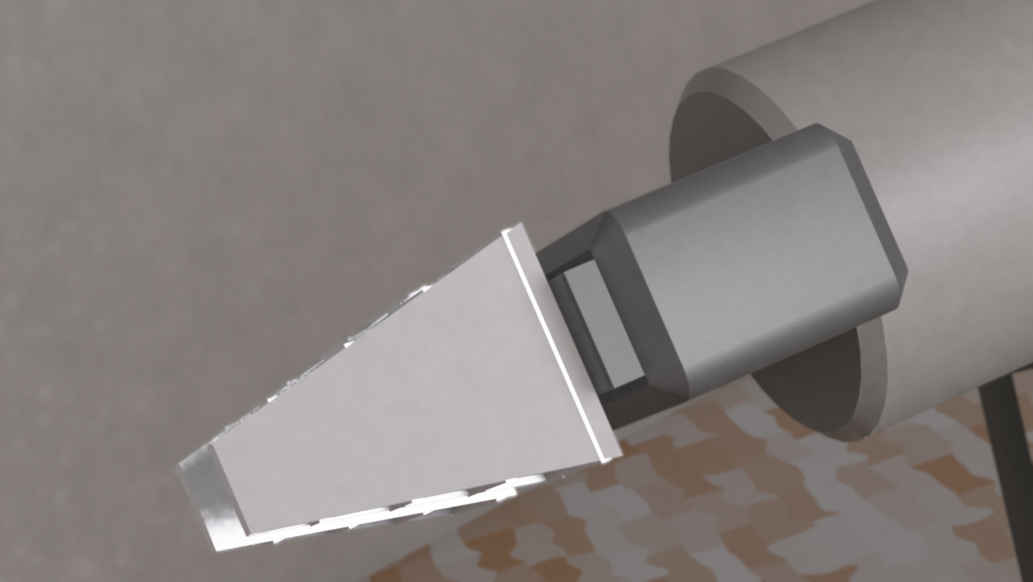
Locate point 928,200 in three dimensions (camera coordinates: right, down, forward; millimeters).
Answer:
(64, -14, 503)

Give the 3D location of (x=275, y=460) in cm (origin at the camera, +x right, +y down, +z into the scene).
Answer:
(-3.6, 2.5, 48.1)

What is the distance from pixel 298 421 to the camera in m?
0.480

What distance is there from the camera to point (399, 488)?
1.565ft

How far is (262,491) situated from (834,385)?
0.099 meters

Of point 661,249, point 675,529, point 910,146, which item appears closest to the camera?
point 661,249

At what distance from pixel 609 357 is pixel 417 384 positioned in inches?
1.21

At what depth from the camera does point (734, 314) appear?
1.530 feet

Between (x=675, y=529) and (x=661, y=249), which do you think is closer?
(x=661, y=249)

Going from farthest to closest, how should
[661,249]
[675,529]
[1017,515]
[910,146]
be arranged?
[675,529]
[1017,515]
[910,146]
[661,249]

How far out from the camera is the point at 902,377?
0.510 m

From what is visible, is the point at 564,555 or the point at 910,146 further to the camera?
the point at 564,555

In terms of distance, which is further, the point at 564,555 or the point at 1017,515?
the point at 564,555

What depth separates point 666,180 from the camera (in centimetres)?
432.6

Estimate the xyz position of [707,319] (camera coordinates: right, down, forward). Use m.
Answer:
(0.027, 0.004, 0.465)

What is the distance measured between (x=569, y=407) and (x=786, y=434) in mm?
3677

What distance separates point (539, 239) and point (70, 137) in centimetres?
72.5

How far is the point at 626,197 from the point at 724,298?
381.8cm

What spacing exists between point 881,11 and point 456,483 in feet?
0.371

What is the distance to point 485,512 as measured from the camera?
4135 mm

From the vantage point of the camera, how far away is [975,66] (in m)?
0.513

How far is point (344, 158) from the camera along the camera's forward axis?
13.037 feet

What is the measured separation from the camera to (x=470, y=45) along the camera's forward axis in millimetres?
4099
